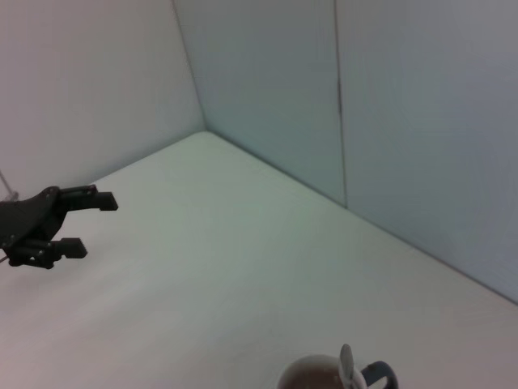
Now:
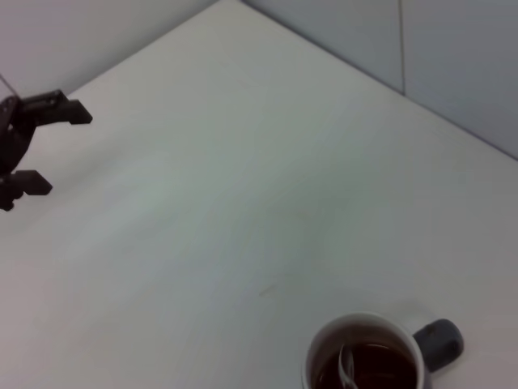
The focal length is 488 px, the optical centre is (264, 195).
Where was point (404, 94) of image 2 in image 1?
[346, 207]
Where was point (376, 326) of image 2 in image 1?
[331, 365]
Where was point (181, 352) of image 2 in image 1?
out of view
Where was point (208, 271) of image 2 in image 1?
[186, 343]
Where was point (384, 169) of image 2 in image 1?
[332, 263]
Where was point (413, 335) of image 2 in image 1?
[361, 371]
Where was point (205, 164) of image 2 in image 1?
[184, 257]
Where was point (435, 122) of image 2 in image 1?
[370, 229]
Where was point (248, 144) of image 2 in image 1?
[221, 242]
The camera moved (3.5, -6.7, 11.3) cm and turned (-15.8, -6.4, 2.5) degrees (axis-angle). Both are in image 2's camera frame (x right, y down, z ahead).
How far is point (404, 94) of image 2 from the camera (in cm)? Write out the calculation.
Same point in image 1: (346, 207)
Lens distortion: small
Corrected for the turn = (346, 207) rotated by (15.8, 6.4, -2.5) degrees = (405, 63)
Shift in y = 63 - 94 = -31 px
Pixels from centre = 63 - 195 = -132 px
Depth = (focal length * move down - pixels from centre * move ahead) / shift = (488 * (-6.7) - (-132) * 11.3) / (-31) = (-3269.6 - (-1491.6)) / (-31) = -1778 / (-31) = 57.4 cm
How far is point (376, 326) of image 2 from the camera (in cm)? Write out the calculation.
Same point in image 1: (331, 365)
Lens distortion: small
Corrected for the turn = (331, 365) rotated by (15.8, 6.4, -2.5) degrees = (387, 222)
Shift in y = 222 - 326 = -104 px
Pixels from centre = 222 - 195 = 27 px
Depth = (focal length * move down - pixels from centre * move ahead) / shift = (488 * (-6.7) - 27 * 11.3) / (-104) = (-3269.6 - 305.1) / (-104) = -3574.7 / (-104) = 34.4 cm
